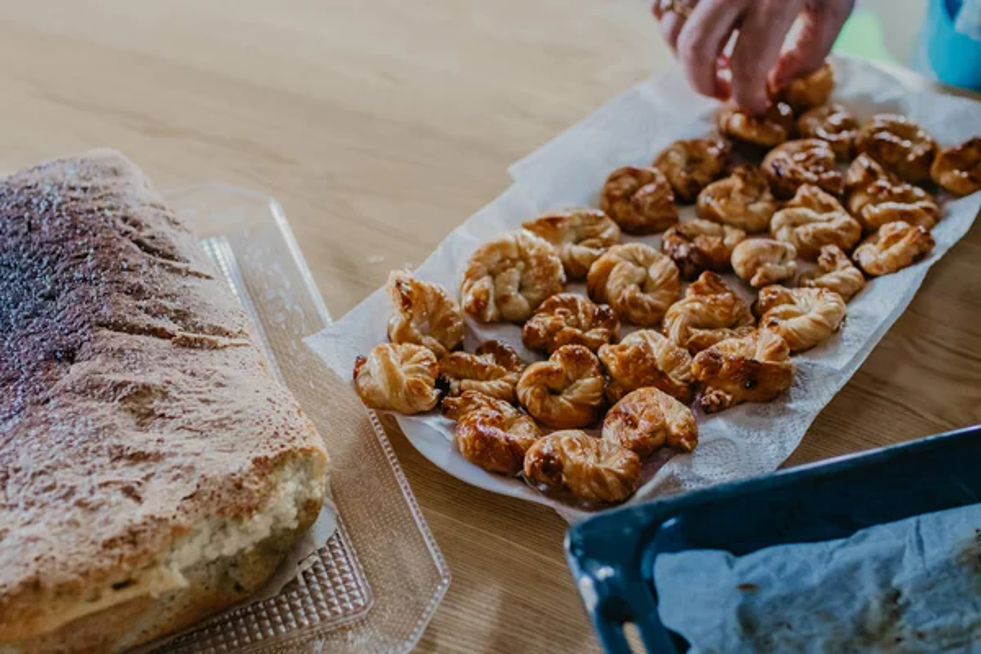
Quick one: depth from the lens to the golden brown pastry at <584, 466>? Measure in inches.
32.8 inches
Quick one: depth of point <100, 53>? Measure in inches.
47.1 inches
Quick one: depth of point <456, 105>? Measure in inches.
45.1 inches
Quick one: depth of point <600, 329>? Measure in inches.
36.5 inches
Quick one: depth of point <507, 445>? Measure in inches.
33.4 inches
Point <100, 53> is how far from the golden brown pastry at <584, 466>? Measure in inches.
22.7 inches
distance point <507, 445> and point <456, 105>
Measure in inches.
14.8 inches
